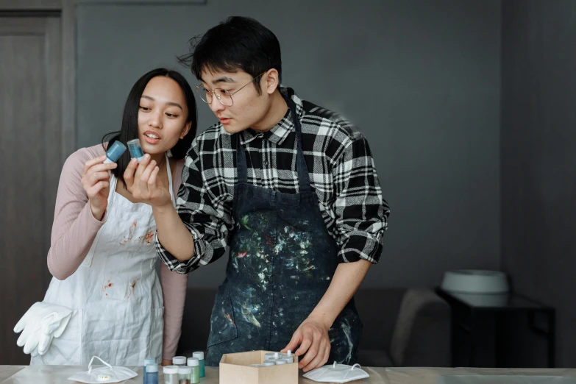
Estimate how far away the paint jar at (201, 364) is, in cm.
142.0
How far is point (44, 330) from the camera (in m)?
1.900
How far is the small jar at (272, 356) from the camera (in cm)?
135.4
